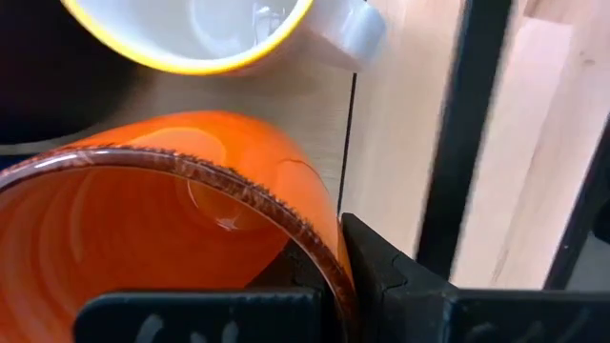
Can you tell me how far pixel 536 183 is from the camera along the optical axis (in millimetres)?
262

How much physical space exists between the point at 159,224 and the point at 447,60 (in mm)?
229

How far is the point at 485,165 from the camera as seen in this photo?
0.844 feet

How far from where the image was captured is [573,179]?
263mm

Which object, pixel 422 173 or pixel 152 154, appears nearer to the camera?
pixel 152 154

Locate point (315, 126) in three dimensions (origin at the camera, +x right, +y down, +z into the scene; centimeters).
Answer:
(0.6, -3.8, 24.5)

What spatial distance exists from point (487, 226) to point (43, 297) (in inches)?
11.74

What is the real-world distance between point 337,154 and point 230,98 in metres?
0.095

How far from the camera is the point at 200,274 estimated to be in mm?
134

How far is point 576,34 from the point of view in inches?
9.27

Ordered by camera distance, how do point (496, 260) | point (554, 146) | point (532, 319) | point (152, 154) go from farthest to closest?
1. point (496, 260)
2. point (554, 146)
3. point (152, 154)
4. point (532, 319)

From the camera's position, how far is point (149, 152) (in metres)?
0.062

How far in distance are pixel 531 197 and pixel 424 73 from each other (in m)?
0.145

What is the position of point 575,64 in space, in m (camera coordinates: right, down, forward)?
(0.211, -0.087, 0.240)

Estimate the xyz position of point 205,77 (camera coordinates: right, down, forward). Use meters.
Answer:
(-0.077, -0.073, 0.232)

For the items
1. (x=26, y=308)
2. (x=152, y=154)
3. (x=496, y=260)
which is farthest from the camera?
(x=496, y=260)

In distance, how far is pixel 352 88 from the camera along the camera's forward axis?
0.239 metres

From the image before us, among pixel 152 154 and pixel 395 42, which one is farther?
pixel 395 42

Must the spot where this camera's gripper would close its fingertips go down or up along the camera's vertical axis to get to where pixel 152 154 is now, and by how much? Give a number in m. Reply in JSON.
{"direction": "up", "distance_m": 0.023}

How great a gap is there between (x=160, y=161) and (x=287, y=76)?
189mm

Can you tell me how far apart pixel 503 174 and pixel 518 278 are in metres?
0.104

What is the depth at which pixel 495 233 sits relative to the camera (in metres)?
0.272

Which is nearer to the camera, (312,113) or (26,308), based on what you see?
(26,308)

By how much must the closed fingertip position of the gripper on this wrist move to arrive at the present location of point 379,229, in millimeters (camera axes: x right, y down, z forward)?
(52, 28, 158)

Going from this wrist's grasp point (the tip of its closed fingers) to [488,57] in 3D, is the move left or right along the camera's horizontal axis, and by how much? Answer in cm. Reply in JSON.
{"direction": "right", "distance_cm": 4.1}

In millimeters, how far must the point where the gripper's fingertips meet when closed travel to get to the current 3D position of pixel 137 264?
83

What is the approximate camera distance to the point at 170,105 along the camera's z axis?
23.2 centimetres
